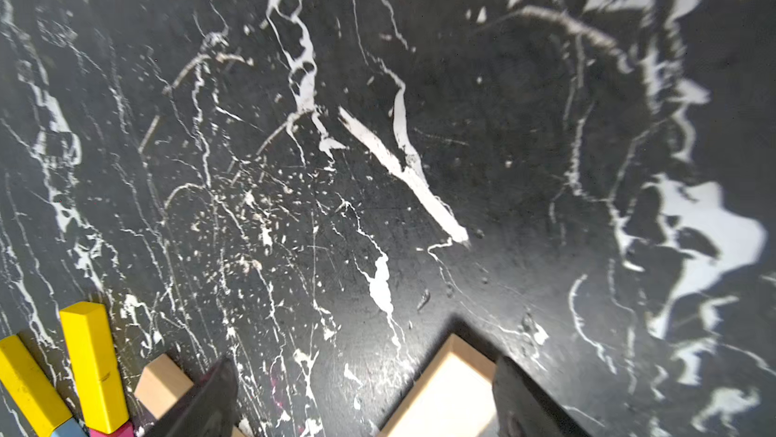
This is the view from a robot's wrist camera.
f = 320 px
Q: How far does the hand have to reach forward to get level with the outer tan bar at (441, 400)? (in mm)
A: 27
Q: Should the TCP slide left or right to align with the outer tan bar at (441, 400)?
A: right
